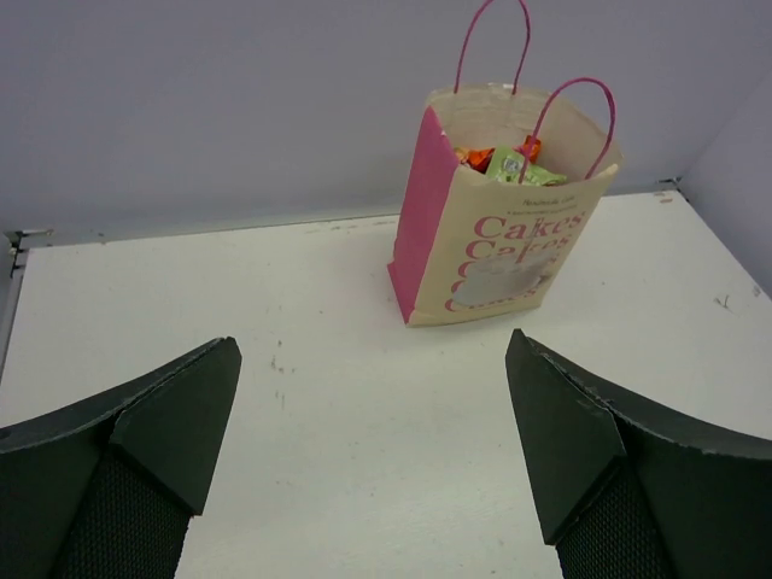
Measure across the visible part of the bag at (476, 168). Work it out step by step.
Physical size ≈ 20.9 cm
Opposite edges: (419, 136), (581, 228)
Apparent size = √((581 - 419)² + (228 - 136)²) = 186 px
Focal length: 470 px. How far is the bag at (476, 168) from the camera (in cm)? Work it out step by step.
Depth = focal length × physical size / apparent size = 470 × 20.9 / 186 = 52.8 cm
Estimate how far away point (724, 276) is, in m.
0.784
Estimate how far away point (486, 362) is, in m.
0.623
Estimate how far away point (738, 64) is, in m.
0.720
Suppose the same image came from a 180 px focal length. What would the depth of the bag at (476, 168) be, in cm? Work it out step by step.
Depth = focal length × physical size / apparent size = 180 × 20.9 / 186 = 20.2 cm
